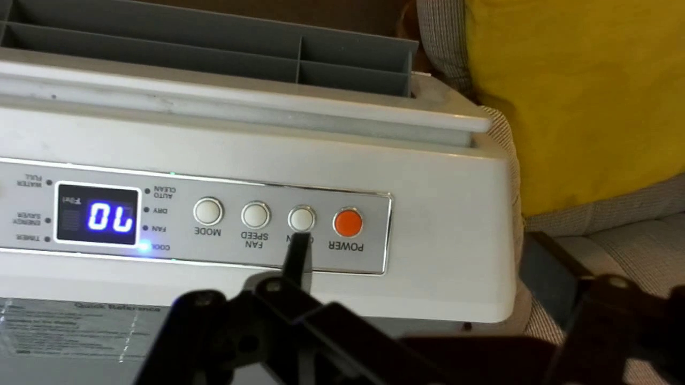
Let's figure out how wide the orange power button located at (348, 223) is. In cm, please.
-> 1.6 cm
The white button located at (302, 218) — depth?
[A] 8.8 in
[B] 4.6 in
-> [A]
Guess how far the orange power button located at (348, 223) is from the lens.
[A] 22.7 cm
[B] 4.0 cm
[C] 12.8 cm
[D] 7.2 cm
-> [A]
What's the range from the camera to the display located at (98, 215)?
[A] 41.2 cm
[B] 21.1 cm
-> [B]
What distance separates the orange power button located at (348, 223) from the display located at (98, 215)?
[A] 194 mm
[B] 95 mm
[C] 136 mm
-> [C]
